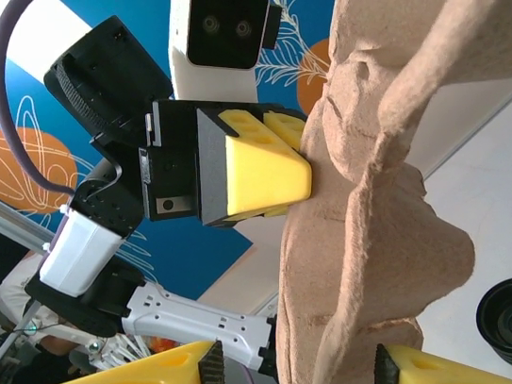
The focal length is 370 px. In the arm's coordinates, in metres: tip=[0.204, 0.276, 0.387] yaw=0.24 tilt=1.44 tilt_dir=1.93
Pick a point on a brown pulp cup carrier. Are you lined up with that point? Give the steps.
Brown pulp cup carrier: pixel (372, 236)
Where the gripper would land, going straight down: (317, 370)
Offset right in the image ≈ 0.034 m
Offset up in the image ≈ 0.008 m
Image right, in the arm's axes = (cos(yaw), sin(yaw)) = (cos(0.24), sin(0.24)) = (0.971, 0.238)
Image up, in the arm's axes = (-sin(yaw), cos(yaw)) = (-0.238, 0.971)
Move = offset right × image right + offset up × image up = 0.034 × (0.971, 0.238) + 0.008 × (-0.238, 0.971) = (0.031, 0.016) m
Goal = tip + move = (0.204, 0.276) + (0.031, 0.016) = (0.235, 0.292) m
Distance to move = √(0.031² + 0.016²) = 0.035 m
Lined up (within 0.02 m)? 0.035 ≥ 0.02, so no
